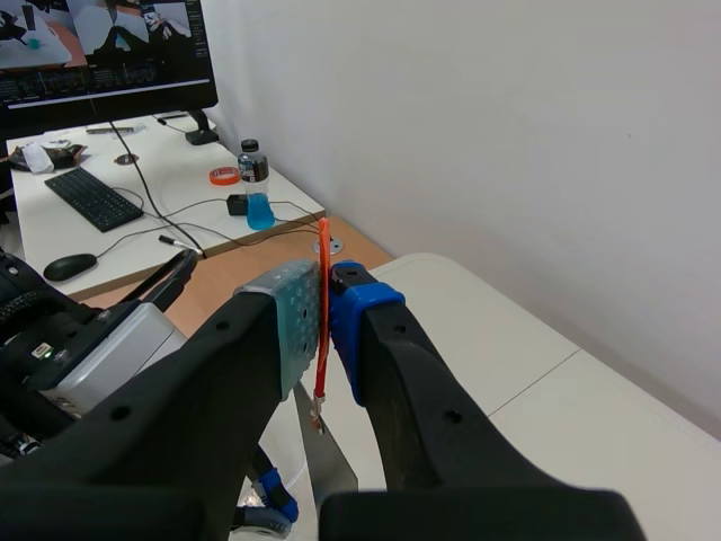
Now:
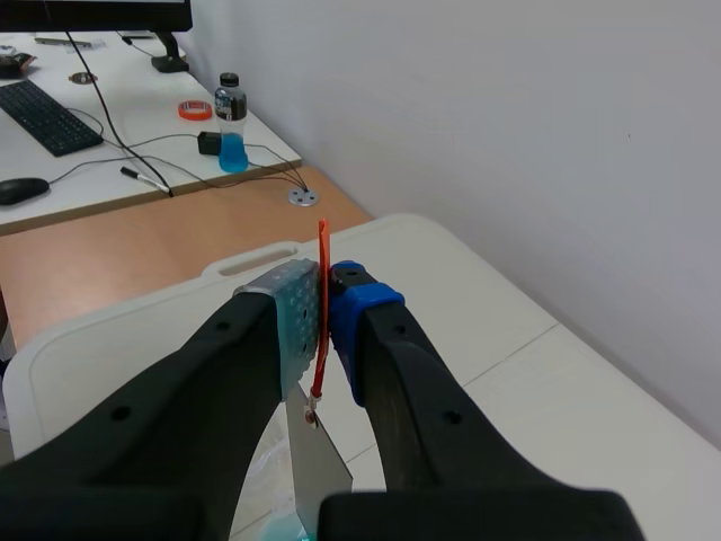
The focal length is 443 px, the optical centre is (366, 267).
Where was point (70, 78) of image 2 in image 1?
[115, 161]
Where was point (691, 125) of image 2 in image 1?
[688, 136]
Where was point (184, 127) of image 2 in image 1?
[214, 193]
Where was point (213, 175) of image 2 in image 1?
[242, 234]
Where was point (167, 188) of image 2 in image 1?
[200, 251]
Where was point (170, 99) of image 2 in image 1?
[202, 169]
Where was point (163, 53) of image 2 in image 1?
[195, 128]
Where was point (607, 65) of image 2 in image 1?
[596, 89]
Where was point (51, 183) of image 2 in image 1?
[98, 256]
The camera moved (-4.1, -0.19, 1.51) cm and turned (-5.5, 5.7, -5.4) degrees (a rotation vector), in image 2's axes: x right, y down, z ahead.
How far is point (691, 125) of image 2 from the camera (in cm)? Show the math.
Same point in image 1: (688, 136)
Lens distortion: small
Corrected for the turn = (688, 136) rotated by (5.5, -5.7, 5.4) degrees = (645, 127)
Shift in x = 645 - 691 = -46 px
Pixels from centre = 645 - 366 = 279 px
Depth = (focal length · move right - pixels from centre · move ahead) / shift = (443 · (-4.1) - 279 · 1.51) / (-46) = (-1816.3 - 421.29) / (-46) = -2237.59 / (-46) = 48.6 cm
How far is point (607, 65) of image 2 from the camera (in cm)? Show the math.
Same point in image 1: (596, 89)
Lens distortion: small
Corrected for the turn = (596, 89) rotated by (5.5, -5.7, 5.4) degrees = (568, 68)
Shift in x = 568 - 607 = -39 px
Pixels from centre = 568 - 366 = 202 px
Depth = (focal length · move right - pixels from centre · move ahead) / shift = (443 · (-4.1) - 202 · 1.51) / (-39) = (-1816.3 - 305.02) / (-39) = -2121.32 / (-39) = 54.4 cm
